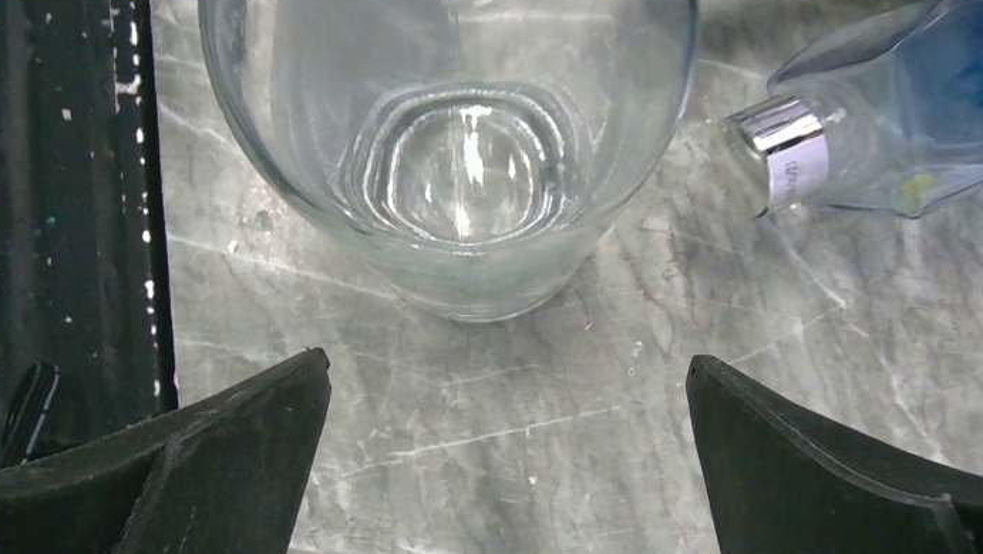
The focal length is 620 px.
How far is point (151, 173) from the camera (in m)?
0.242
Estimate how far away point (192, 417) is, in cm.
10.2
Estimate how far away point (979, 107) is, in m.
0.178
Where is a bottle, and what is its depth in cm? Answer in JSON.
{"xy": [949, 91], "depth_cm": 17.4}
